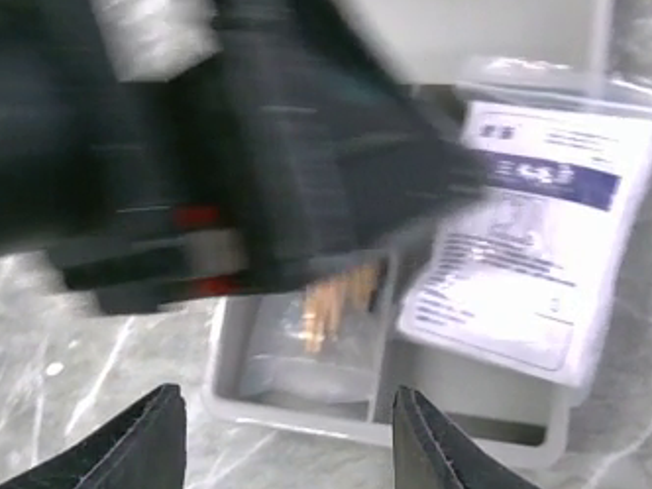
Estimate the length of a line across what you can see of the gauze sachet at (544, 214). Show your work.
True size ≈ 11.4 cm
Edge pixels: (499, 366), (586, 74)
Apparent size = √((586 − 499)² + (366 − 74)²) = 305 px
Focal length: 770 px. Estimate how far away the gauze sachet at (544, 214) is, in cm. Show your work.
Depth = focal length × true size / apparent size = 770 × 11.4 / 305 = 28.8 cm
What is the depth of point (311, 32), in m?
0.164
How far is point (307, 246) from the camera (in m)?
0.146
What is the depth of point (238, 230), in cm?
15.2
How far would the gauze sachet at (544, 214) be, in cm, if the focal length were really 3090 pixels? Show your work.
Depth = focal length × true size / apparent size = 3090 × 11.4 / 305 = 115.5 cm
